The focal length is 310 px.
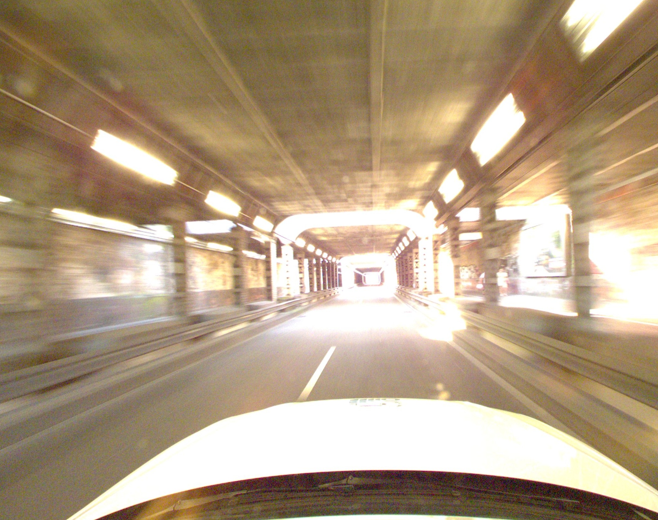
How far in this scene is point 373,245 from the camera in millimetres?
29430

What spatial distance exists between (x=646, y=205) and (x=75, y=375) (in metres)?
14.9

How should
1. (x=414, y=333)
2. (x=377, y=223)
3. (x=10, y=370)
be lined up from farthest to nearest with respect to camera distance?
1. (x=377, y=223)
2. (x=414, y=333)
3. (x=10, y=370)

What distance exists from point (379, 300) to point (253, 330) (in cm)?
1373

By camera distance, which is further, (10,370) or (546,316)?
(546,316)

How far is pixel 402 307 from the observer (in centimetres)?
1649

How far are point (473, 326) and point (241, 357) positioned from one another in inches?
227

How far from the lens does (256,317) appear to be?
11.7 m

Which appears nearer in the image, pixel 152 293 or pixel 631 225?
pixel 631 225

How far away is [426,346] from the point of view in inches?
271

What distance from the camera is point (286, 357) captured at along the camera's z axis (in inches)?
266

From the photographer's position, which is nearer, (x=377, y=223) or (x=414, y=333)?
(x=414, y=333)

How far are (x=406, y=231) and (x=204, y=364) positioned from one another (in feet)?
53.2

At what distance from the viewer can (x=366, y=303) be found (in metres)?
20.6

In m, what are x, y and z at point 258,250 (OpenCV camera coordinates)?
(-6.15, -0.77, 29.59)

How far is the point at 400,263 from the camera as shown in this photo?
3049 cm

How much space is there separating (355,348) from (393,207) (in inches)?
337

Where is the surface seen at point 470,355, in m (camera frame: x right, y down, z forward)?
(2.83, 1.87, 5.86)

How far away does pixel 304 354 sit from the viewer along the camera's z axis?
6.85m

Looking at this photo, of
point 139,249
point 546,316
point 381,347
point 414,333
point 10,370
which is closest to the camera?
point 10,370

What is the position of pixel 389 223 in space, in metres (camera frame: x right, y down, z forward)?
(3.57, -2.08, 18.08)

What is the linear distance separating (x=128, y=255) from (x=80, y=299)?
9.86ft

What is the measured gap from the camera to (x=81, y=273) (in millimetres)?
13144
